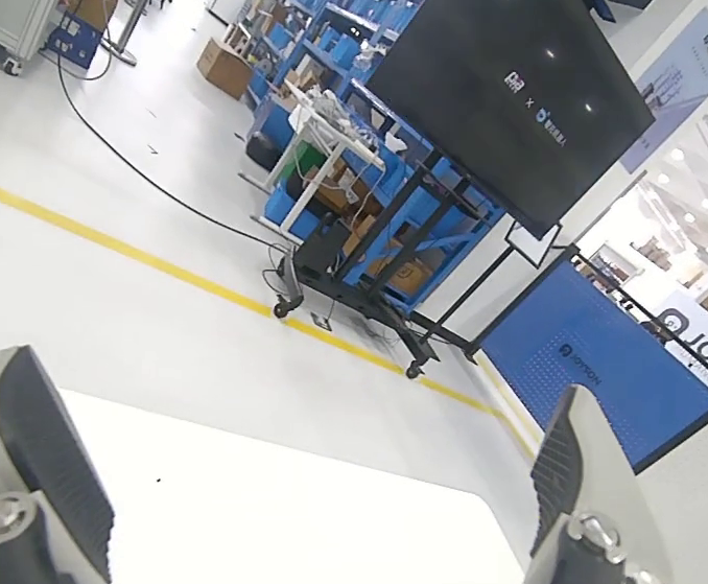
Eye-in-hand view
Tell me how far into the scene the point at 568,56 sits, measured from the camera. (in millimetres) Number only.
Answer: 2354
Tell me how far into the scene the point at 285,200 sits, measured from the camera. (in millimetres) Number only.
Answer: 3438
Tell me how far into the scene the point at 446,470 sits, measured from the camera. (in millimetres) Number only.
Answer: 2379
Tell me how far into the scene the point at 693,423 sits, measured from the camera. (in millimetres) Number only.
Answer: 2829
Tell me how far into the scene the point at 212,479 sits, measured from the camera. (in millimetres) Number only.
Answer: 452
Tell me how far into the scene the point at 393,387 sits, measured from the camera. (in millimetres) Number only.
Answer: 2696
